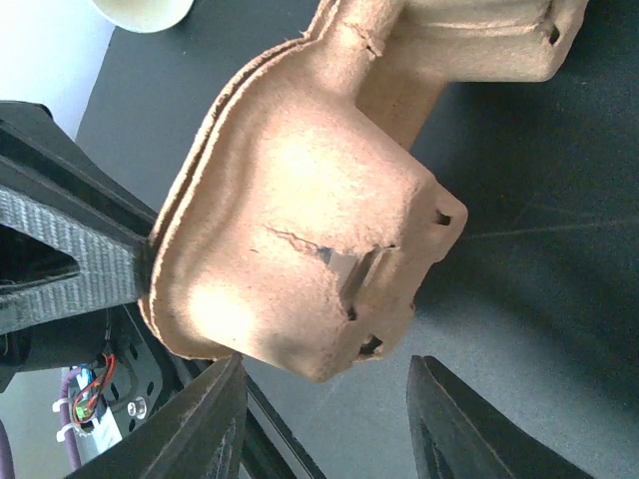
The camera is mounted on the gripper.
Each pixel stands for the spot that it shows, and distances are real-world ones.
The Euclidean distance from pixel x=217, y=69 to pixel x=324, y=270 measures 24.0 cm.
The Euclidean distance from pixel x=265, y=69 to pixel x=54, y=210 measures 6.0 cm.
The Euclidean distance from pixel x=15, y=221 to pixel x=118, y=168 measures 30.5 cm.
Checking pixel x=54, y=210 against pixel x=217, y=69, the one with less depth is pixel x=54, y=210.
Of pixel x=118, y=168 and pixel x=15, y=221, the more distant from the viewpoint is pixel x=118, y=168.
